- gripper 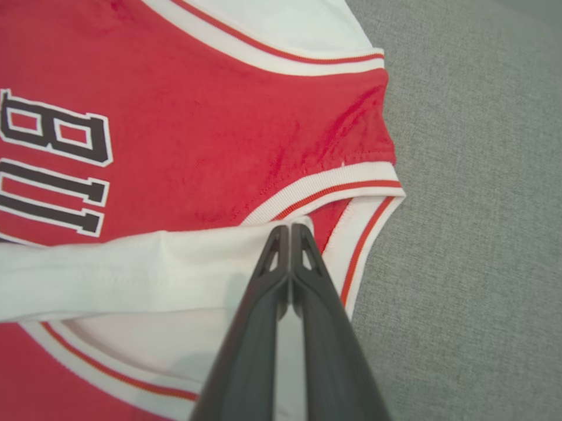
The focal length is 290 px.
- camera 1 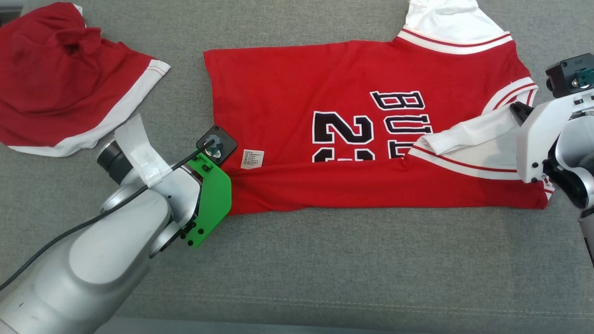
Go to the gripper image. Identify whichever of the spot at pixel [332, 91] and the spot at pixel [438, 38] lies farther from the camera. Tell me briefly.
The spot at pixel [438, 38] is further away.
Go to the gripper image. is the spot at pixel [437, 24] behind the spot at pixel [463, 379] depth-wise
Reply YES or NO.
YES.
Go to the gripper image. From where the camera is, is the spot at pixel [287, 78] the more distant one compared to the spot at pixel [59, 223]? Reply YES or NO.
YES.
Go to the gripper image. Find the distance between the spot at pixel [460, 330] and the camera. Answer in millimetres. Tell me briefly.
Estimated at 150 mm.
